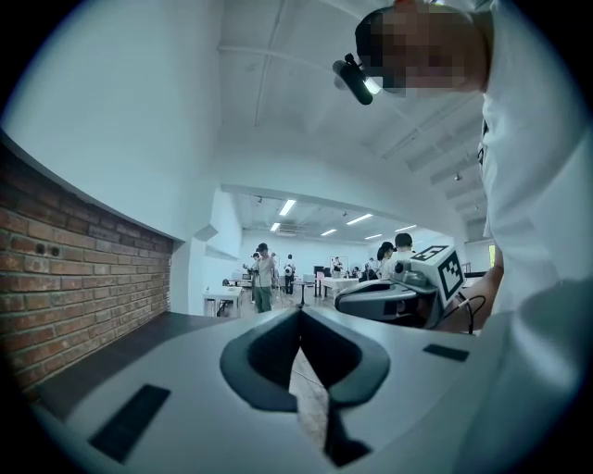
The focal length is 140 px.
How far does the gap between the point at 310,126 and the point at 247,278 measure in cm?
398.6

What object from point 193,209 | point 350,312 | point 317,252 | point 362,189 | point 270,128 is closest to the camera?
point 350,312

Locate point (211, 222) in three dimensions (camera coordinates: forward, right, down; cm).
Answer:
(128.8, -86.4, -15.1)

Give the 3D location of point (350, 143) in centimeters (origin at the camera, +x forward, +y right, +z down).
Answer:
(220.8, 99.3, -173.3)

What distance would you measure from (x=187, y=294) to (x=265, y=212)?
11.859 ft

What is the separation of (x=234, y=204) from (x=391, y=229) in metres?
5.072

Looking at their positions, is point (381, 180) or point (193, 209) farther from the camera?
point (381, 180)

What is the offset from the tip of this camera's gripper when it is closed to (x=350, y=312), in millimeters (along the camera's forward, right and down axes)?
(49, 60, 42)

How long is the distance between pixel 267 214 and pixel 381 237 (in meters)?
4.121

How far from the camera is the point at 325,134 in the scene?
6.751 ft

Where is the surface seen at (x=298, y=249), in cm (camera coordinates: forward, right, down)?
(491.6, 6.8, 42.6)

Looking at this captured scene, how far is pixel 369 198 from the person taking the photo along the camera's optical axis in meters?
2.110

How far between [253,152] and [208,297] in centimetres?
215.9

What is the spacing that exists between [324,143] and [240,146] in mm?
1315

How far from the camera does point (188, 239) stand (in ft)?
3.770

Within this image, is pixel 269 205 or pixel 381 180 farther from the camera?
pixel 269 205

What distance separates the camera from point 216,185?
4.349ft

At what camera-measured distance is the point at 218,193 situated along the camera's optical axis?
55.99 inches

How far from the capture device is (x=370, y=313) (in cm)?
14.9

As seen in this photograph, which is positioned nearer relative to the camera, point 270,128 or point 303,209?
point 270,128

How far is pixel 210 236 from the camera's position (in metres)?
1.513

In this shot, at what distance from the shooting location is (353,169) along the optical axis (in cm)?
211.0

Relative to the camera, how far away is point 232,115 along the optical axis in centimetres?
145.2

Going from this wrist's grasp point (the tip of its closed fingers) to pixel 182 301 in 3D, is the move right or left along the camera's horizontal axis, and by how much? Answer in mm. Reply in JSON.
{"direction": "left", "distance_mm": 1088}

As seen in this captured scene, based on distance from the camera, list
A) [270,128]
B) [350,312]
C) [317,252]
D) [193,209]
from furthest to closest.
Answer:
[317,252]
[270,128]
[193,209]
[350,312]

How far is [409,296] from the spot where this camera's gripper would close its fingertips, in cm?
13.3

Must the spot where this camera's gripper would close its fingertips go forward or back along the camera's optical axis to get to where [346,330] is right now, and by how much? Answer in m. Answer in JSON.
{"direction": "back", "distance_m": 0.044}
